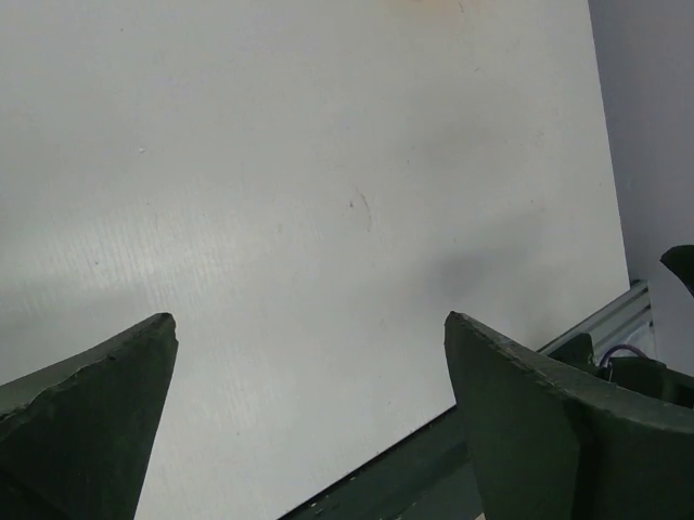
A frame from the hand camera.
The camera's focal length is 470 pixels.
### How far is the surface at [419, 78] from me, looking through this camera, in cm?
Approximately 49.7 centimetres.

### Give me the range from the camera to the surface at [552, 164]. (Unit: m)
Roughly 0.636 metres from the viewpoint.

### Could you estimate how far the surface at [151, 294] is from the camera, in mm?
Estimated at 331 millimetres.

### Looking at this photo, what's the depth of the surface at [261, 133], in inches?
Estimated at 15.3 inches.

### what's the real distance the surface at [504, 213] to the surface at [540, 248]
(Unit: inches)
Looks like 3.4 inches.

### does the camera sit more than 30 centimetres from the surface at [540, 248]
Yes

